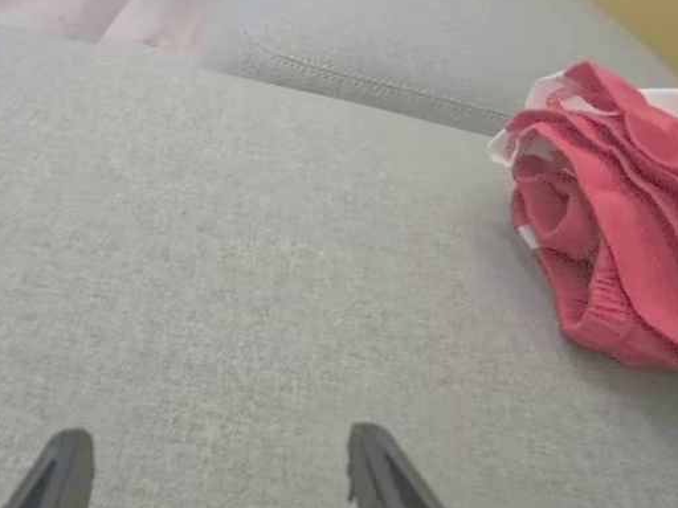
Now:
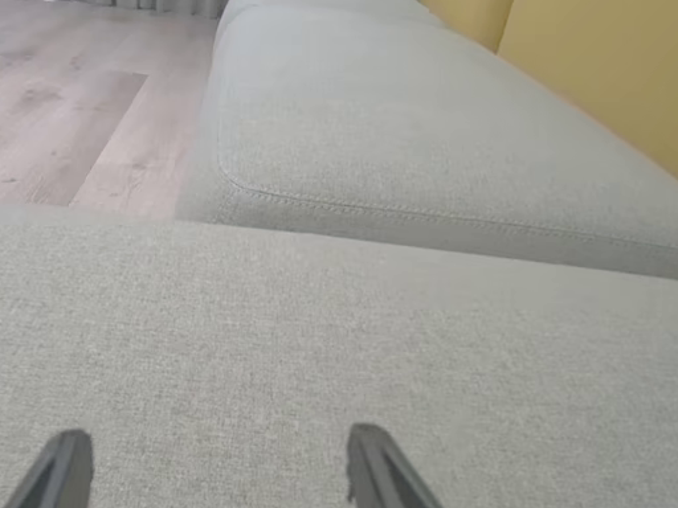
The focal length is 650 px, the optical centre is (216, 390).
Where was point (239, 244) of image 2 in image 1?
[267, 92]
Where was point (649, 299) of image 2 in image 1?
hidden
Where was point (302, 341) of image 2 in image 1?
[330, 182]
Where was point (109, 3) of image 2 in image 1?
out of view
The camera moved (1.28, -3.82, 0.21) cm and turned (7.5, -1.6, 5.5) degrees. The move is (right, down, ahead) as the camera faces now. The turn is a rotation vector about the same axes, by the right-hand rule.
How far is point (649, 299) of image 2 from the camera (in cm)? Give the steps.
Same point in image 1: hidden, so can't triangulate
Estimated depth ≈ 38.6 cm
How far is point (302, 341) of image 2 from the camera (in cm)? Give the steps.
Same point in image 1: (330, 182)
Lens distortion: small
Without the rotation = (330, 182) rotated by (-7.5, 1.6, -5.5) degrees = (329, 261)
Shift in y = 261 − 341 = -80 px
Pixels from centre = 261 − 390 = -129 px
Depth = (focal length × move down − pixels from centre × move ahead) ÷ shift = (650 × (-3.82) − (-129) × 0.21) ÷ (-80) = (-2483 − (-27.09)) ÷ (-80) = -2455.91 ÷ (-80) = 30.7 cm
